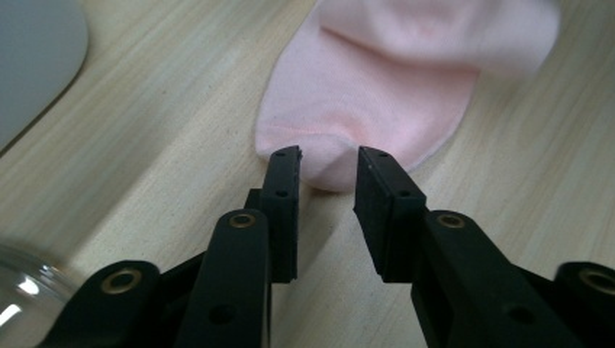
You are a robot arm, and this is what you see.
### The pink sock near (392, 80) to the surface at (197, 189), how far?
91 mm

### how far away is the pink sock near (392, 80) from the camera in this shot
133 mm

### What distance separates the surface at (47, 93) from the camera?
113 mm

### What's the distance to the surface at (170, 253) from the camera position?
113 mm

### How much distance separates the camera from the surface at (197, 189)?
119 mm

